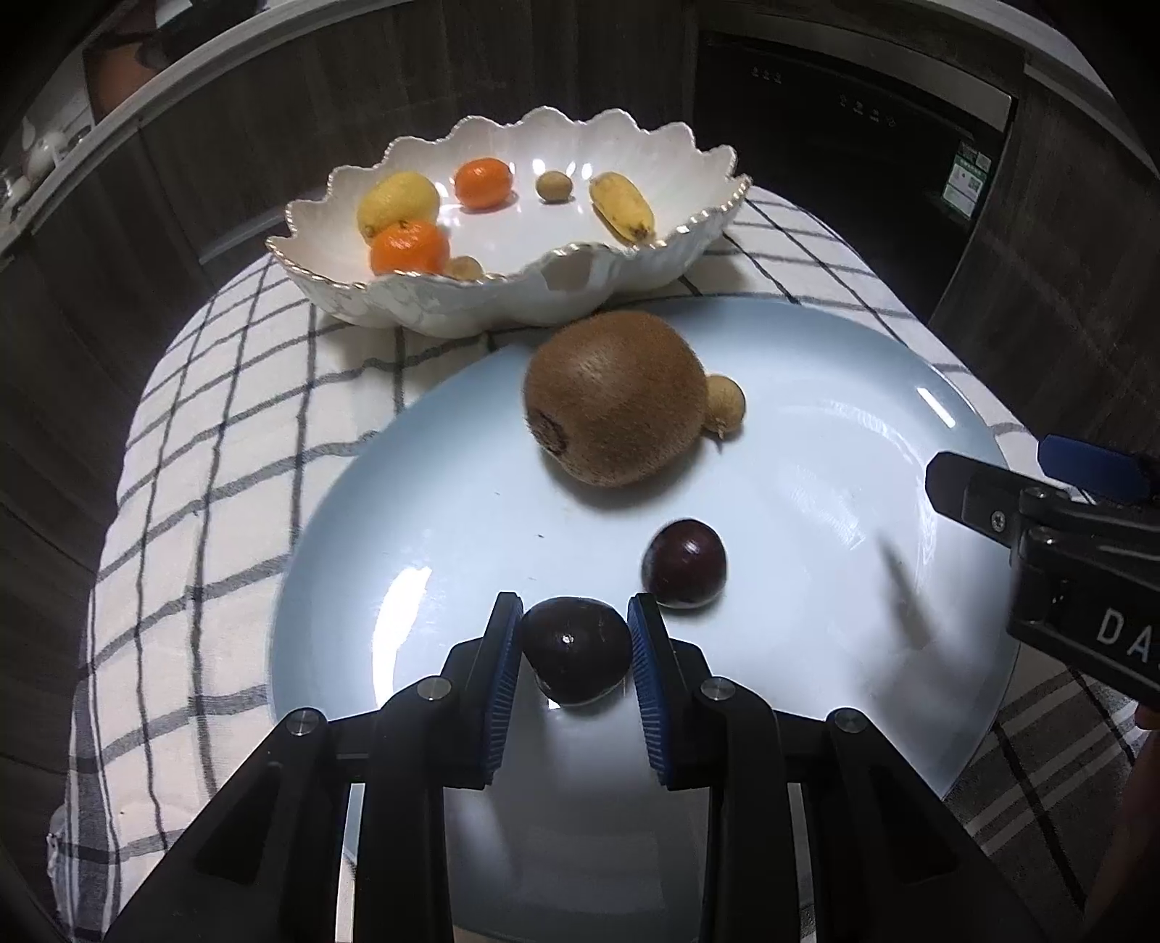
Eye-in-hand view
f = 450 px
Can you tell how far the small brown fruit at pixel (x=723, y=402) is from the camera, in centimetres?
16.0 centimetres
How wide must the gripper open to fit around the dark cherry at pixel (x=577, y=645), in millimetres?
26 millimetres
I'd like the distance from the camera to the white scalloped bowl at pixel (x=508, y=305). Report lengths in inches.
6.4 inches
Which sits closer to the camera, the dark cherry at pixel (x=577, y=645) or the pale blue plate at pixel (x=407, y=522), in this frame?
The dark cherry
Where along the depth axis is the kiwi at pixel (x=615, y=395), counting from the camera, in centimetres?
12.6 centimetres
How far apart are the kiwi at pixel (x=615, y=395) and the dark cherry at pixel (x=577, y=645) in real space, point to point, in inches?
2.7 inches
